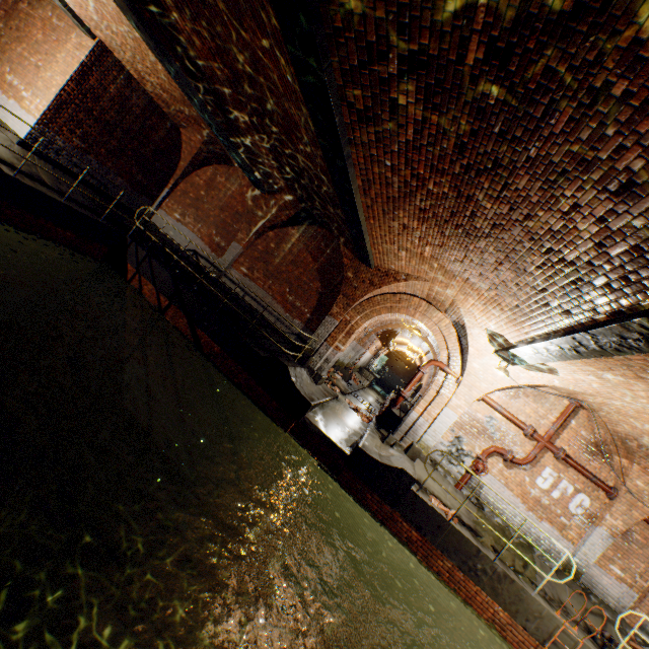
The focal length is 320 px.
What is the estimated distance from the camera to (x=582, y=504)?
371 inches

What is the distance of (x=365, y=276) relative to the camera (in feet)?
36.3

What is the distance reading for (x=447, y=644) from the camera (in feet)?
25.4

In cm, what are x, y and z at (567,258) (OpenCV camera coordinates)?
(318, -87, 425)

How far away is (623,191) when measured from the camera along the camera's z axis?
2994 mm

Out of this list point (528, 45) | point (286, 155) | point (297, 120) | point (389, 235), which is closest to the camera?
point (528, 45)

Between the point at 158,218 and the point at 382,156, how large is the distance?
1265 centimetres

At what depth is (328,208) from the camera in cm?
970

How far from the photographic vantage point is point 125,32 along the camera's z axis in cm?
870

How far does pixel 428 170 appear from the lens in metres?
4.78

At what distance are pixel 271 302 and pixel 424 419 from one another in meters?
6.91

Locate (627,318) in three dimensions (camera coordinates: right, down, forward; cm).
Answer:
(369, -7, 396)

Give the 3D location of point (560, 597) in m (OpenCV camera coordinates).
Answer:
(6.13, 7.11, 8.44)

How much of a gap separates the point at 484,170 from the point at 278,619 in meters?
10.7

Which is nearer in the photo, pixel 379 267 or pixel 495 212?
pixel 495 212

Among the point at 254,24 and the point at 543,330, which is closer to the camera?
the point at 254,24

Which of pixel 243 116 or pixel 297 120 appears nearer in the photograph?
pixel 297 120

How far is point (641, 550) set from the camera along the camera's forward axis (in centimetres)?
898

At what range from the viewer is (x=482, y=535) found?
8.66m

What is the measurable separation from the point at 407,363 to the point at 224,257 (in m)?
21.9

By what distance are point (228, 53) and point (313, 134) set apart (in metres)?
2.18

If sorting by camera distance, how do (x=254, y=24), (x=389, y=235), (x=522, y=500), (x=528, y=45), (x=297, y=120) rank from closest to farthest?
(x=528, y=45) < (x=254, y=24) < (x=297, y=120) < (x=389, y=235) < (x=522, y=500)

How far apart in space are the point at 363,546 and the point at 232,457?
14.2 feet
